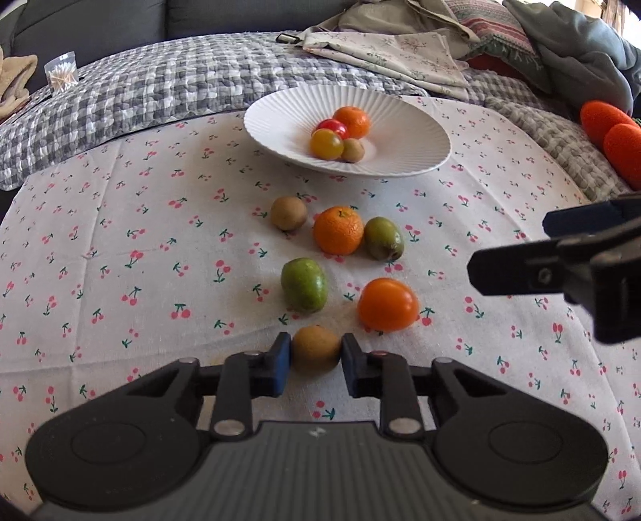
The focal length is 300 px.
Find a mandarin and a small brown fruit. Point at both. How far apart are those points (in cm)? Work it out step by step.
Mandarin: at (339, 229), depth ≈ 20.4 cm
Small brown fruit: at (288, 214), depth ≈ 21.9 cm
Offset in the image plane ≈ 3.9 cm
Depth offset = 21.9 − 20.4 = 1.5 cm
Straight-line distance = √(offset in the image plane² + depth offset²) = √(3.9² + 1.5²) = 4.2 cm
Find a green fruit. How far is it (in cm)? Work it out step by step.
Pixel: (303, 283)
Opposite edges: (297, 259), (310, 312)
Span in pixels = √((310 − 297)² + (312 − 259)²) = 55 px
True span ≈ 3.4 cm
Depth = focal length × true span / span in pixels = 300 × 3.4 / 55 = 18.5 cm
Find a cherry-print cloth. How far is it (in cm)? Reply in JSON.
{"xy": [143, 254], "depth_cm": 21.0}
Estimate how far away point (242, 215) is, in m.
0.237
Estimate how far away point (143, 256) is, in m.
0.209
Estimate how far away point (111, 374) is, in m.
0.150
